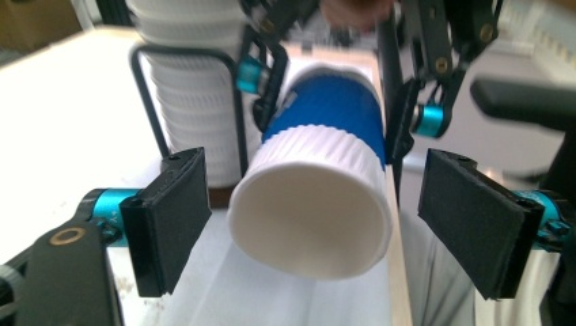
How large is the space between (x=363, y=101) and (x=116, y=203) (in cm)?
10.8

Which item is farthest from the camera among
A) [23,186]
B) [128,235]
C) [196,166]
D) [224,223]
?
[23,186]

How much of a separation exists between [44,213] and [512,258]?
11.76 inches

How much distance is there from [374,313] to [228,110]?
163 mm

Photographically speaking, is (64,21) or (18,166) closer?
(18,166)

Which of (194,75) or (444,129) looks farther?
(194,75)

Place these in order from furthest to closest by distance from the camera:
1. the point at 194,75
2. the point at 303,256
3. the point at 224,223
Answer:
the point at 224,223 → the point at 194,75 → the point at 303,256

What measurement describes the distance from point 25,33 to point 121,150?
235.1cm

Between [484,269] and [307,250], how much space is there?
0.199ft

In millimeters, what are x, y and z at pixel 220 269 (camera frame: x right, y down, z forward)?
(-47, 74, 204)

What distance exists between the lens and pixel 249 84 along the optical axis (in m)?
0.14

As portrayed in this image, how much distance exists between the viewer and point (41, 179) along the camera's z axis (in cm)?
26.2

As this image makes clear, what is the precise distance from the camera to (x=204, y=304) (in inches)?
7.32

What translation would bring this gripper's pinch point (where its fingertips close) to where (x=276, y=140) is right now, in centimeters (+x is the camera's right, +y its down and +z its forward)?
(-1.4, -1.6, 0.0)

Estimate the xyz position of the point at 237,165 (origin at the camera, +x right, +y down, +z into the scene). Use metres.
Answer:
(-0.040, 0.002, 0.231)

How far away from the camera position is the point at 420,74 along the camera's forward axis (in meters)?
0.13

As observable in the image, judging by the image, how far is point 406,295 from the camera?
7.74 inches

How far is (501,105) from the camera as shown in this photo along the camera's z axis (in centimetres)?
30.9

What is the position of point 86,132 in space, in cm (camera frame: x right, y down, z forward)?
(-21.9, -3.3, 31.7)

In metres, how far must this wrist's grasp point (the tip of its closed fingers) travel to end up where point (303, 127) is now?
0.02

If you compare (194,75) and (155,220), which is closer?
(155,220)

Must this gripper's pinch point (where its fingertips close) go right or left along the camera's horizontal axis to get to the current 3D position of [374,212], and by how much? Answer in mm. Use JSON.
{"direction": "right", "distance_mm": 20}

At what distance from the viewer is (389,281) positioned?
0.667 feet

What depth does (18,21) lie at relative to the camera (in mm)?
1844

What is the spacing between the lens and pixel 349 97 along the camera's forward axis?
13.6 centimetres

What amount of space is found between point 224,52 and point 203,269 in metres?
0.14

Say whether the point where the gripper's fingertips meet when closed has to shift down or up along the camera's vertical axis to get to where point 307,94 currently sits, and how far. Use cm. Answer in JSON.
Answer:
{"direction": "up", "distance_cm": 3.9}
